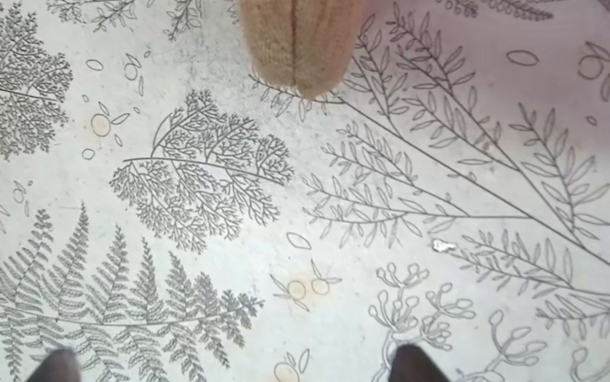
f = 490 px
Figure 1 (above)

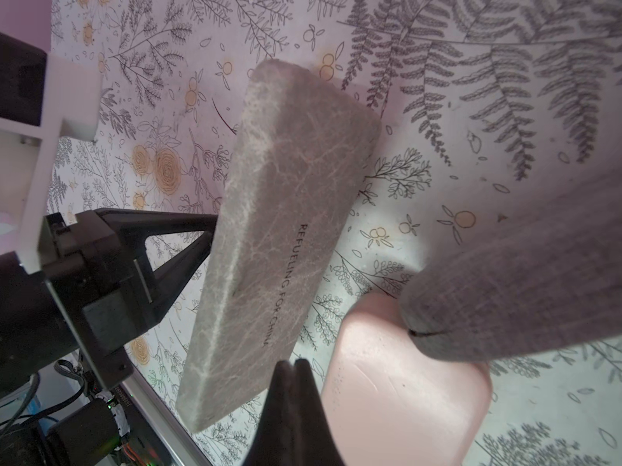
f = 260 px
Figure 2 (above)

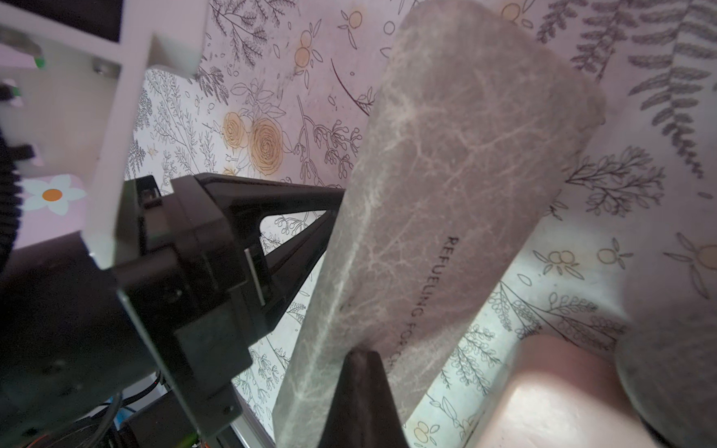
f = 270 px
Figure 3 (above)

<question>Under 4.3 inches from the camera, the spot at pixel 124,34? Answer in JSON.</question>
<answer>{"result": true}</answer>
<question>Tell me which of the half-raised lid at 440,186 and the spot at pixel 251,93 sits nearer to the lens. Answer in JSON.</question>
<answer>{"result": "half-raised lid at 440,186"}</answer>
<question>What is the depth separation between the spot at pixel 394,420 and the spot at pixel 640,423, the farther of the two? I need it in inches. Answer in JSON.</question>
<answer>{"result_in": 0.9}</answer>
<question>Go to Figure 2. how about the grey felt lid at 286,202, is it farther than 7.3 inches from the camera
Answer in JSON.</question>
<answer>{"result": false}</answer>
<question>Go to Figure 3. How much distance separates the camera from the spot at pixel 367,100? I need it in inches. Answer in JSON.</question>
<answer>{"result_in": 6.1}</answer>
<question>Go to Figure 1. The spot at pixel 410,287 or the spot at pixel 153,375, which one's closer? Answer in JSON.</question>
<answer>{"result": "spot at pixel 410,287"}</answer>
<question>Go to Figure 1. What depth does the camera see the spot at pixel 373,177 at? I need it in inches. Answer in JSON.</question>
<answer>{"result_in": 6.7}</answer>
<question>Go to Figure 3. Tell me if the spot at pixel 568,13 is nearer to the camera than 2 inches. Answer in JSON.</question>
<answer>{"result": false}</answer>
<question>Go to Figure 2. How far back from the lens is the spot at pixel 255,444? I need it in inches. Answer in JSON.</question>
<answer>{"result_in": 2.4}</answer>
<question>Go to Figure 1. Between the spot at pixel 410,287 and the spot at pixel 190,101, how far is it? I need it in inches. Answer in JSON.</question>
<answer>{"result_in": 3.8}</answer>
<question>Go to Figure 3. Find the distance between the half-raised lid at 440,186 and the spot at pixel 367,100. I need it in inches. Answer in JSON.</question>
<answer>{"result_in": 4.0}</answer>
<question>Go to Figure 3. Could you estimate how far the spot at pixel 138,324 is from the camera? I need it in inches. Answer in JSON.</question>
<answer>{"result_in": 3.0}</answer>
